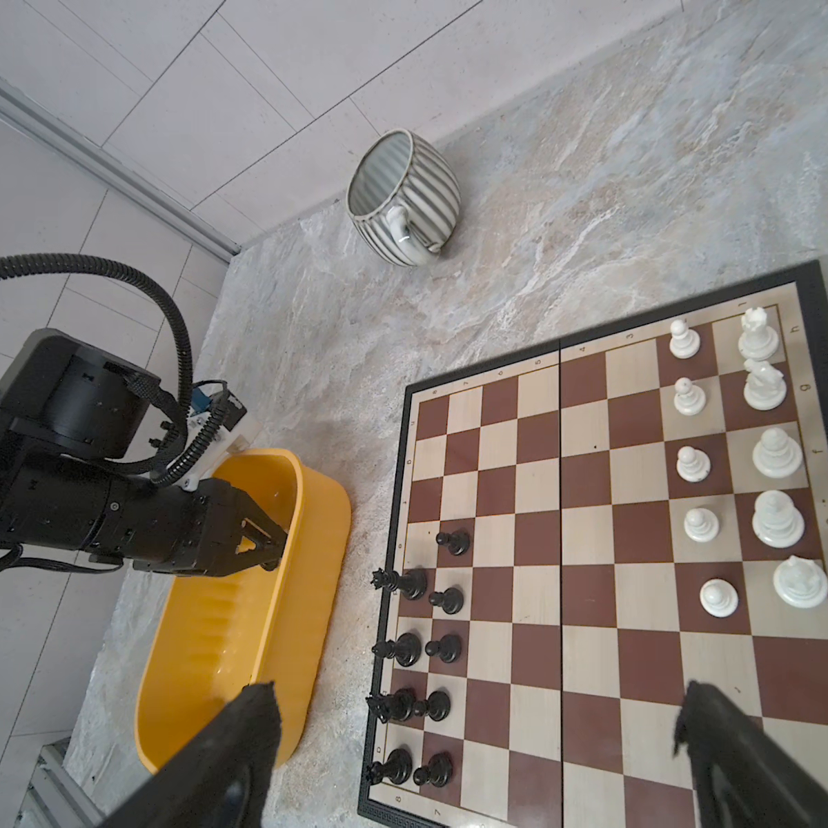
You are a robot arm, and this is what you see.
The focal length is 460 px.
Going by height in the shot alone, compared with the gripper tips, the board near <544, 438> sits higher.
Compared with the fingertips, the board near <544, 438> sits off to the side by 4.8 centimetres right.
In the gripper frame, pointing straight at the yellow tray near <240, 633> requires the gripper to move down.
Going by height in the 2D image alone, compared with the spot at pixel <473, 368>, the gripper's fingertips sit lower.
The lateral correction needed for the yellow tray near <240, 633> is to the left.
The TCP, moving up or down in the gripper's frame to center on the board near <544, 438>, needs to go 4.6 centimetres down.
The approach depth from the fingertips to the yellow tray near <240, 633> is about 27.0 centimetres.
